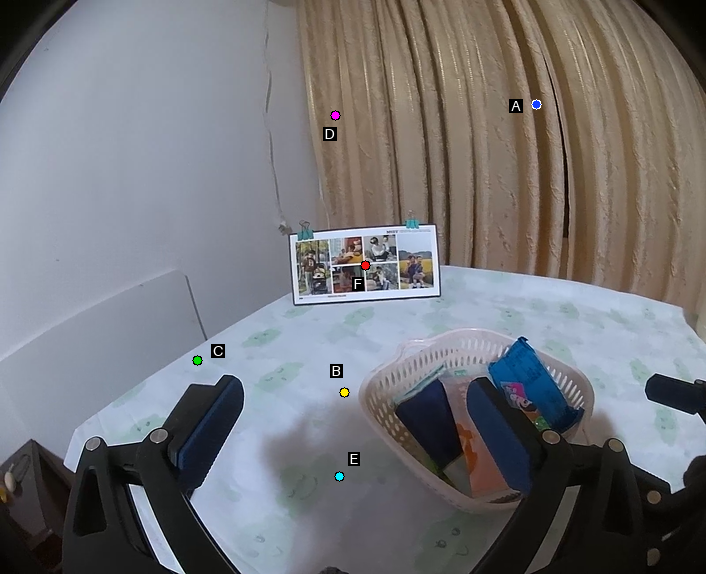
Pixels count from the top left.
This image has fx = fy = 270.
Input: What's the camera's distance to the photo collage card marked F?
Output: 52.3cm
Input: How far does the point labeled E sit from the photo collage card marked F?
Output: 39.5cm
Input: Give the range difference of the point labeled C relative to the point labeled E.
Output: 17.1cm
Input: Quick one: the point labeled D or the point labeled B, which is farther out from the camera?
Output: the point labeled D
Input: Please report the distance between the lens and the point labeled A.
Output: 58.8cm
